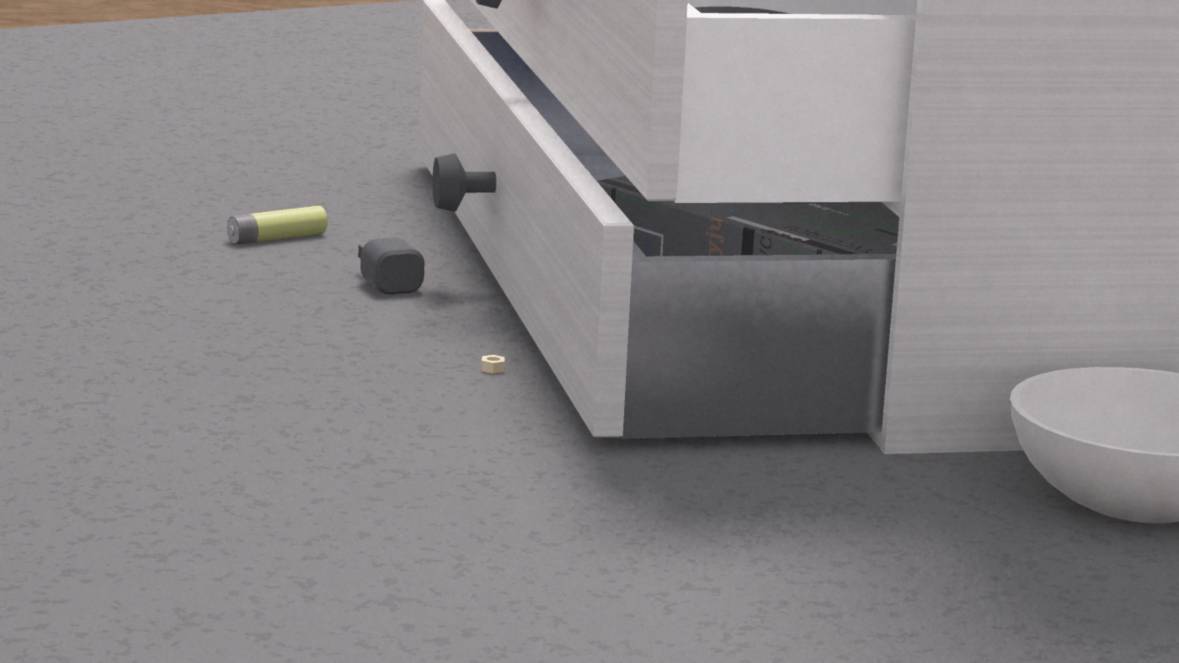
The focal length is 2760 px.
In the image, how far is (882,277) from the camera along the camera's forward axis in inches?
43.49

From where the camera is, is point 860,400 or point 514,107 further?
point 514,107

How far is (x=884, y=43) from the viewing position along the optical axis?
1075mm

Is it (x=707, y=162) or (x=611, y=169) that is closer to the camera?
(x=707, y=162)

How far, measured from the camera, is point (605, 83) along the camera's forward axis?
1141 mm

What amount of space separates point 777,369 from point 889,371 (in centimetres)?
4.5

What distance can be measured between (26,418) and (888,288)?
350 millimetres

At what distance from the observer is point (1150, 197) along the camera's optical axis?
3.632 ft

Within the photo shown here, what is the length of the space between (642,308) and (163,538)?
0.708ft

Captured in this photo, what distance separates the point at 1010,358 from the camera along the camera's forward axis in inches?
43.92

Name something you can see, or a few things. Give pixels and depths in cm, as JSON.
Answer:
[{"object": "battery", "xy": [276, 225], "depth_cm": 137.6}]

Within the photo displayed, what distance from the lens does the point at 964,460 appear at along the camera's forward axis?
1114mm

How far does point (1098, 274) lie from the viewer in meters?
1.11

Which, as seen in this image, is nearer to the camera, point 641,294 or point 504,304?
point 641,294

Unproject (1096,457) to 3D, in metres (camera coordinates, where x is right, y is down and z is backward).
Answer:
(0.188, 0.047, -1.024)

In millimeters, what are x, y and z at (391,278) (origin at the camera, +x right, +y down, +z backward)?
(-93, -25, -1297)

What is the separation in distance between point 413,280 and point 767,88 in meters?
0.28

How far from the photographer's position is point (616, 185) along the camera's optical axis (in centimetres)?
121.5
